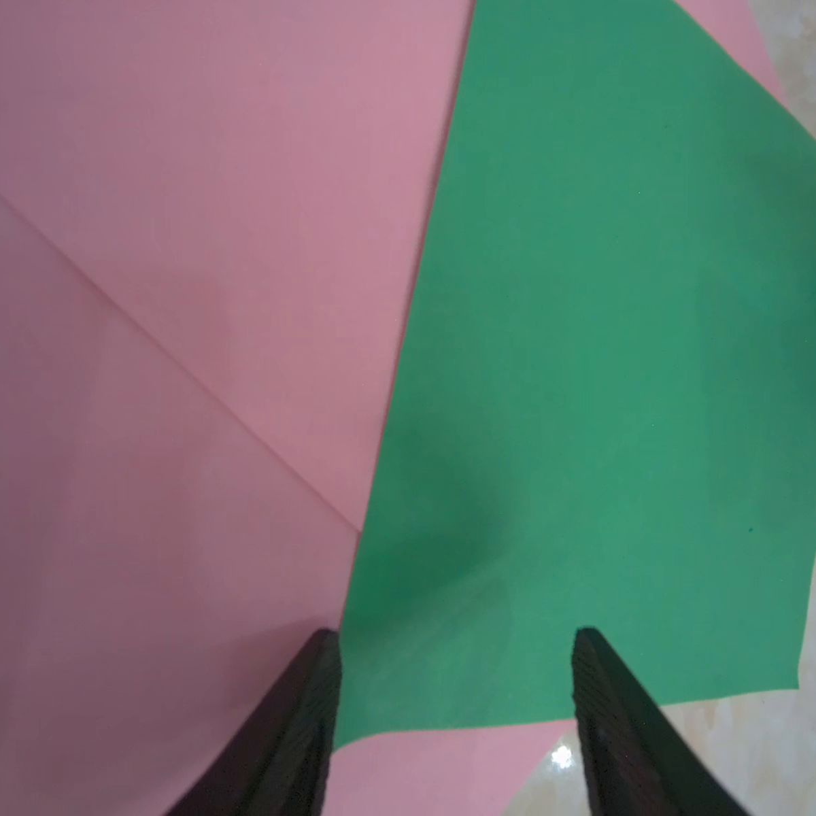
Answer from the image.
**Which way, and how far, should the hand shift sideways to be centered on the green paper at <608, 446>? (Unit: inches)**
1.6 inches right

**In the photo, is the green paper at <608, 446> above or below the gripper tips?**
above

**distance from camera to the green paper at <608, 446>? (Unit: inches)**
about 5.0 inches

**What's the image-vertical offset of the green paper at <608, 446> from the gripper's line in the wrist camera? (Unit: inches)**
0.8 inches up

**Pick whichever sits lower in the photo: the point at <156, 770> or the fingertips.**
the point at <156, 770>

